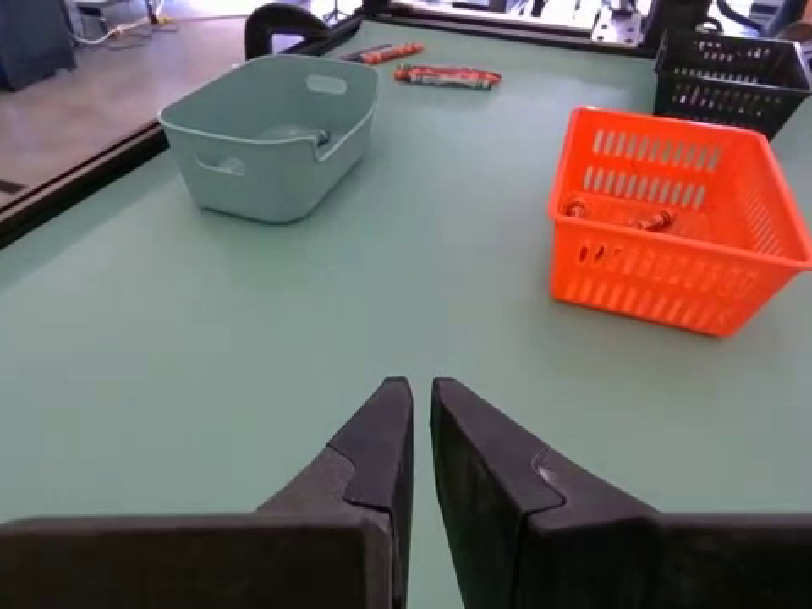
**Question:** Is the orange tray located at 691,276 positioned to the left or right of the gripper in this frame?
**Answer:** Hmm, right.

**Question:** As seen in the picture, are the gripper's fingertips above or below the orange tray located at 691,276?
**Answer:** The gripper's fingertips appear below the orange tray located at 691,276 in the picture.

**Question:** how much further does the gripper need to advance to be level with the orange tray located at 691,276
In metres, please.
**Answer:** Approx. 0.163 m.

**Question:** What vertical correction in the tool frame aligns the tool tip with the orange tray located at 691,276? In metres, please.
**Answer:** It's 0.021 m down.

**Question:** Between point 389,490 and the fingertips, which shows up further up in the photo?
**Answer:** The fingertips are further up in the photo.

